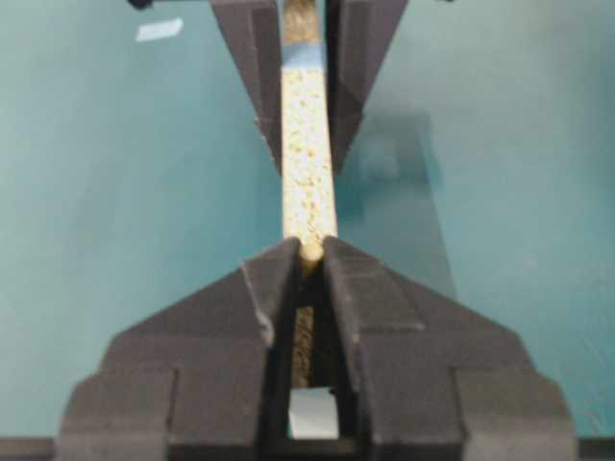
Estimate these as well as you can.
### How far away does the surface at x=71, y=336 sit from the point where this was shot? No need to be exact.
Around 21 cm.

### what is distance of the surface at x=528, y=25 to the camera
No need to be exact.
Around 27 cm.

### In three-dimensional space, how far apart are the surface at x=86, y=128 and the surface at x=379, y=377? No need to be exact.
Around 23 cm.

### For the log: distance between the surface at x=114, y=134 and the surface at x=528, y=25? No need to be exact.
Around 19 cm.

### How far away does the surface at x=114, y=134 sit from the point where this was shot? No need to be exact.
Around 27 cm.

